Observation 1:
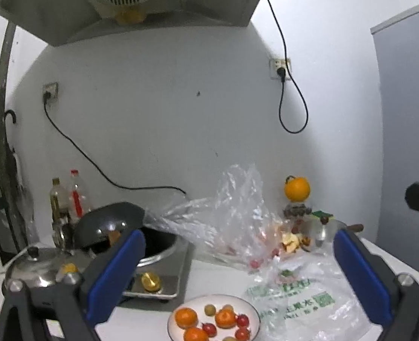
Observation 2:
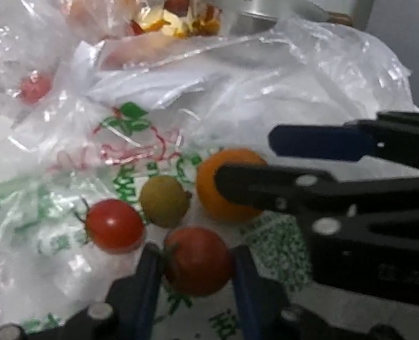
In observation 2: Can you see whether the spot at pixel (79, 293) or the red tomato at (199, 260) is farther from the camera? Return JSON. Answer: {"result": "spot at pixel (79, 293)"}
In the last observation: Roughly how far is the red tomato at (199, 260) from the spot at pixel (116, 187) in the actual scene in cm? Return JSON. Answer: {"result_cm": 8.5}
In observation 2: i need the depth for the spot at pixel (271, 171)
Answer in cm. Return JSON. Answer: {"result_cm": 12.2}
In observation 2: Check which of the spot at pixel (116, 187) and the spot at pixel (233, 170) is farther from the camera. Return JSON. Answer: {"result": "spot at pixel (116, 187)"}
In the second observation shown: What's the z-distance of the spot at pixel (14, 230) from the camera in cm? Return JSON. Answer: {"result_cm": 13.4}
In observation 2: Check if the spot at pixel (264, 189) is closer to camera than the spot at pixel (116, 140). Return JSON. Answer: {"result": true}
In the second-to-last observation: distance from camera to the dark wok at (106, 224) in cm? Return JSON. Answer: {"result_cm": 61.2}
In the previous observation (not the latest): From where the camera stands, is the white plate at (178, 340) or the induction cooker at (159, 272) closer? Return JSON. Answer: {"result": "white plate"}
